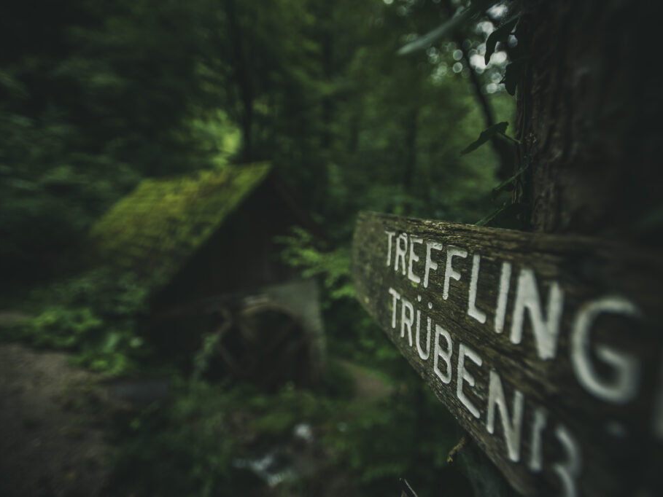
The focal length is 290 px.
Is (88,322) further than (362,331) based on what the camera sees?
Yes

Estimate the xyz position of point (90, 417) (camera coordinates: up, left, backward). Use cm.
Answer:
(-191, 273, -334)

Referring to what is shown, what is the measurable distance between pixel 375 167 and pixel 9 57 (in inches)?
412

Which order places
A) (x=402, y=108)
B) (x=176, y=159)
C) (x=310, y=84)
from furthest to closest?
(x=176, y=159)
(x=310, y=84)
(x=402, y=108)

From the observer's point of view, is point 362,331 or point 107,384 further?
point 107,384

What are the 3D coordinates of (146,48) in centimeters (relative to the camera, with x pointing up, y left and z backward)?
(478, 441, -698)

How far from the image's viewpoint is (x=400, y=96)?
4249 mm

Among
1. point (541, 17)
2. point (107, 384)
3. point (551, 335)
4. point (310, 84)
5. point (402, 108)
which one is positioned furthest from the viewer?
point (310, 84)

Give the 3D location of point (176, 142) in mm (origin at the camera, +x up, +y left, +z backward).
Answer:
(3373, 4920, -9278)

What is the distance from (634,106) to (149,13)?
9.16m

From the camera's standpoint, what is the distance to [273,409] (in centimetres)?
512

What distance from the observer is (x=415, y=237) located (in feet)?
2.88

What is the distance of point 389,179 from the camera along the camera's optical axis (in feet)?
25.6

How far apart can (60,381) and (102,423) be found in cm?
107

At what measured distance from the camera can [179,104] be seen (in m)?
8.62

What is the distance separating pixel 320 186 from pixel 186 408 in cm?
693

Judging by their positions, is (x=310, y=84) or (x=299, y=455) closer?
(x=299, y=455)

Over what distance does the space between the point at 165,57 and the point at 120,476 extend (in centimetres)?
841

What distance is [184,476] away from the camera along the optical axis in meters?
3.03

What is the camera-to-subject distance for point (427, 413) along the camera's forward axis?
2.69 meters

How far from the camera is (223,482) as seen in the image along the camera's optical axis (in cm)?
324

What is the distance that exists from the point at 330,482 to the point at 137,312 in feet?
12.4

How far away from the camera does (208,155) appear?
9.82m
